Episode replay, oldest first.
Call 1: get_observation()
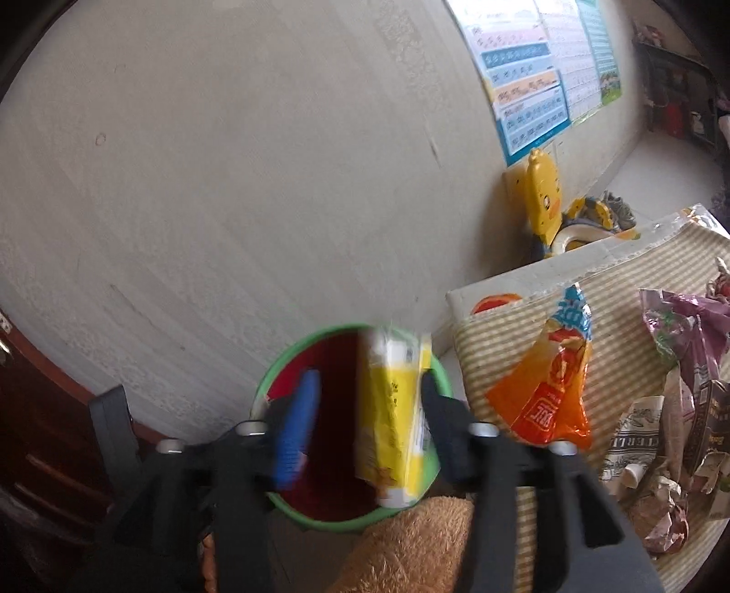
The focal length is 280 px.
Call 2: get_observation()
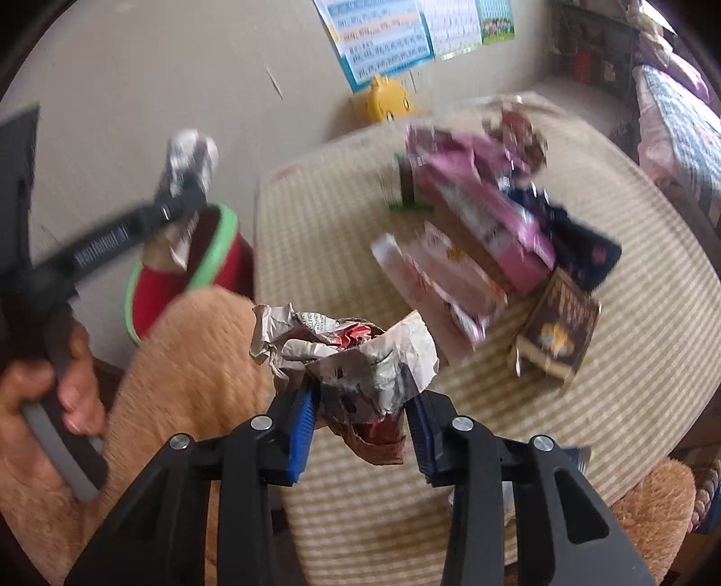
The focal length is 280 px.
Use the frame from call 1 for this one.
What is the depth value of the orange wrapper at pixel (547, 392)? 18.5 centimeters.
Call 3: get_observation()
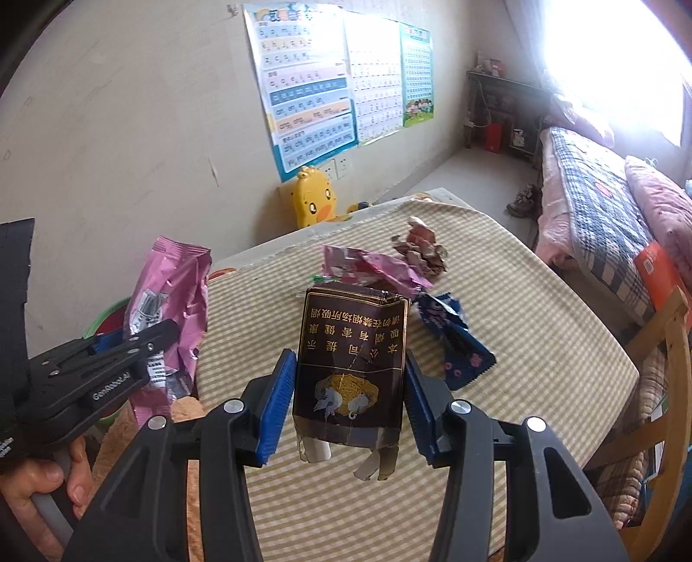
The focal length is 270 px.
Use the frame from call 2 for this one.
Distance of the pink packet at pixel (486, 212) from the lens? 19.0 centimeters.
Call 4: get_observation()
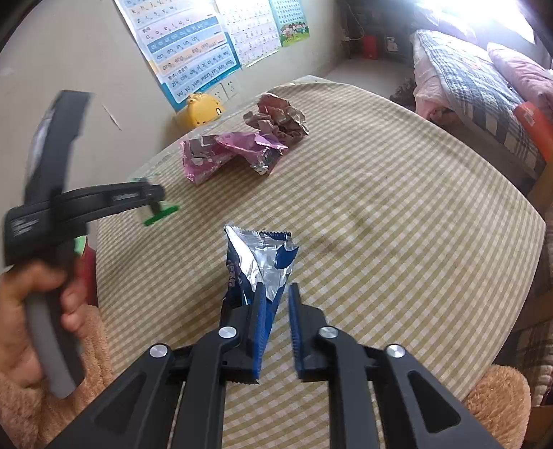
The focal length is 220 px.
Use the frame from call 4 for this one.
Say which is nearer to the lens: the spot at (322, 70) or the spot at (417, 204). The spot at (417, 204).
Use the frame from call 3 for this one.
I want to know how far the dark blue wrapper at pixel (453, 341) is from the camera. 25.7 centimeters.
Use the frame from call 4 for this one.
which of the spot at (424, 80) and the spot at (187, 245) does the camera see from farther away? The spot at (424, 80).
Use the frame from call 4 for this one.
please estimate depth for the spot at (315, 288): 16.9 centimeters.
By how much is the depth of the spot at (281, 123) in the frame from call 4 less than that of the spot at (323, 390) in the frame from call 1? 15.0 centimeters.
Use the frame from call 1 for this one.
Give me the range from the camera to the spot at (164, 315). 39.5 centimeters.
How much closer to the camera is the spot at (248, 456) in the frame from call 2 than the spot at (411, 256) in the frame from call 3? 27.5 centimeters.
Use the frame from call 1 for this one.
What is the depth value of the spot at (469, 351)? 28.0 centimeters.
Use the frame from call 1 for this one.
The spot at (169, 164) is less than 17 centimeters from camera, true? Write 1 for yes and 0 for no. 0
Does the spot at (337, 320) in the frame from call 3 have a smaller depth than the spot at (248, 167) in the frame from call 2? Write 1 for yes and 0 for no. 1
